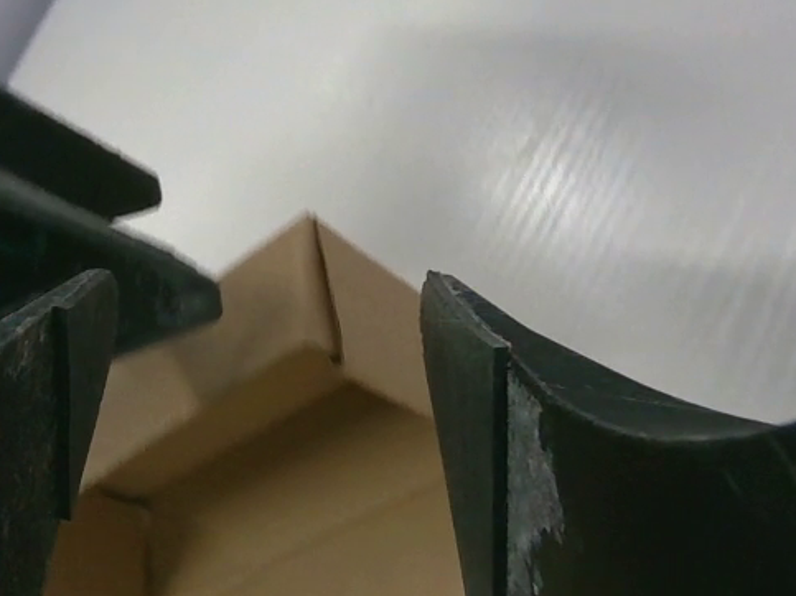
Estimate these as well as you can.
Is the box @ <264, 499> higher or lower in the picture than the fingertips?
The box @ <264, 499> is lower in the picture.
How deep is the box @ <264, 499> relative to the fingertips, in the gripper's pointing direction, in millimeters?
Around 13 mm forward.
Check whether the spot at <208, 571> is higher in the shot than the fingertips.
No.
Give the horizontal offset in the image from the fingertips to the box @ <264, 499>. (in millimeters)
Roughly 7 mm to the left.
